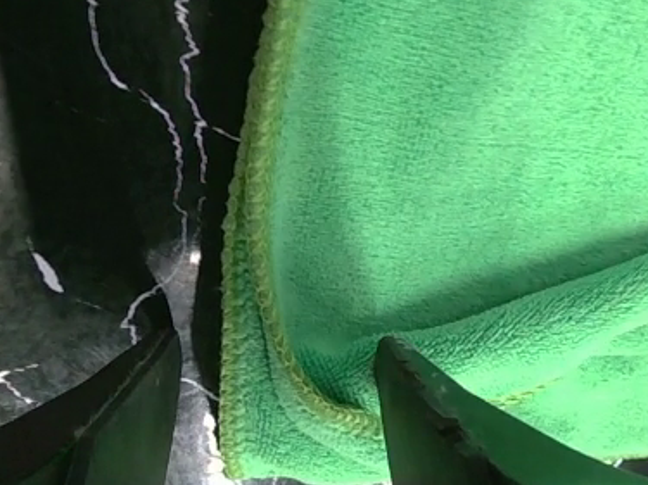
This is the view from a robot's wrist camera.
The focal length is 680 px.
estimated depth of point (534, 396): 7.5 inches.
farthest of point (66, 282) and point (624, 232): Point (624, 232).
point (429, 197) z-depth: 5.7 inches.
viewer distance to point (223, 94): 5.1 inches.
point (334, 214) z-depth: 5.4 inches.
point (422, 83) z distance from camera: 5.2 inches.
